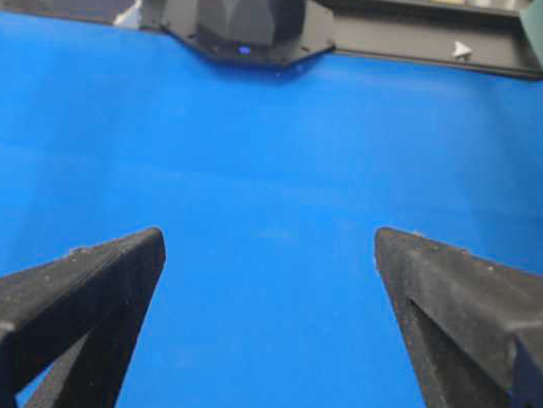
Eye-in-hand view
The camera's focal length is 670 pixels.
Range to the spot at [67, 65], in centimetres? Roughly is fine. 69 centimetres.
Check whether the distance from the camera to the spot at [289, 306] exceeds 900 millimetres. No.
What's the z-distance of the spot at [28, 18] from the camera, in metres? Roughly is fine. 0.74 metres.
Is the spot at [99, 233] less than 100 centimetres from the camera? Yes.
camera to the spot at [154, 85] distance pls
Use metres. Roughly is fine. 0.68 metres.
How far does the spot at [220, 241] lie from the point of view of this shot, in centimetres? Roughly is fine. 53 centimetres.
